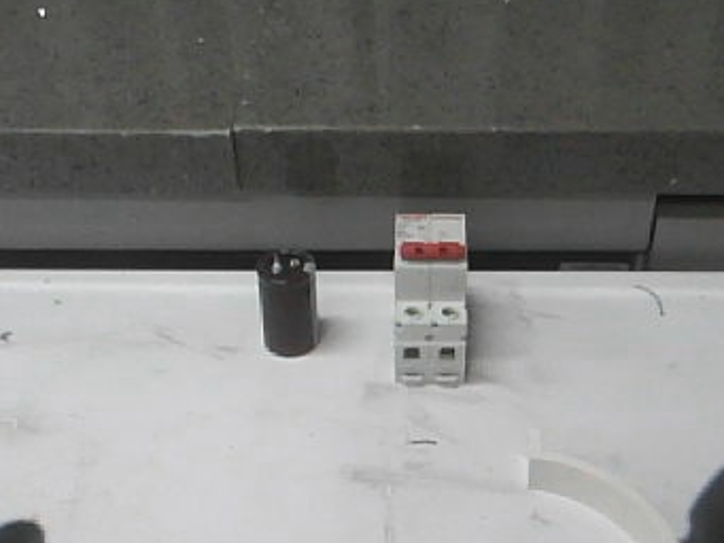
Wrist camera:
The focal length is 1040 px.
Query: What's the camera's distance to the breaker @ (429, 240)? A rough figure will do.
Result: 50cm.
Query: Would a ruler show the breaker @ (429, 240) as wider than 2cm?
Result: Yes.
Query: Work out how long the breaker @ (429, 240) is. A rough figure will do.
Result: 8cm.
